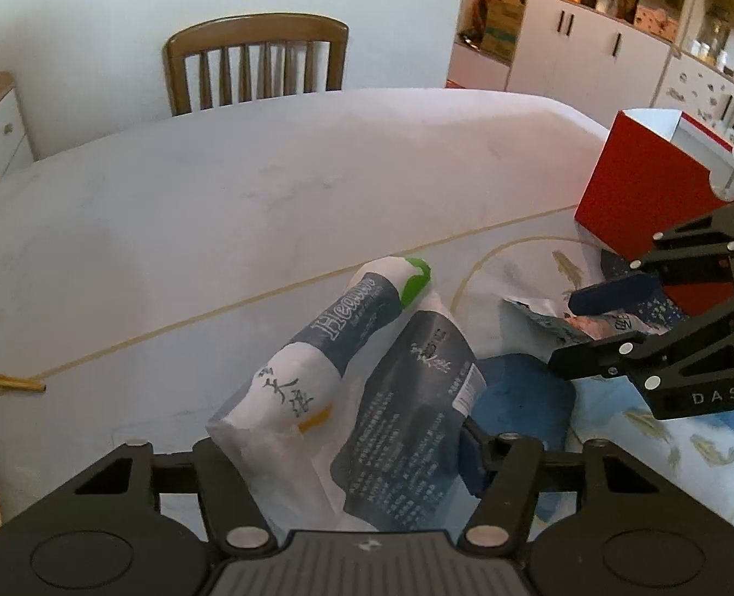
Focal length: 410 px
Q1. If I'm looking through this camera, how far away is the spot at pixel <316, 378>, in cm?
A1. It's roughly 10cm from the lens.

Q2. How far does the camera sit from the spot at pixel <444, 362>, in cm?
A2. Its depth is about 14cm.

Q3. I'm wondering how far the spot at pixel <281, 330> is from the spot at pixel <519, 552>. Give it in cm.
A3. Looks like 17cm.

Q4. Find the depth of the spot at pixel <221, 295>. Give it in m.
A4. Depth: 0.22m.

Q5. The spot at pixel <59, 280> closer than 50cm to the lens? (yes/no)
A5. Yes.

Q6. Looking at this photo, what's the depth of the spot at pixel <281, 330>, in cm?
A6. I'd say 21cm.

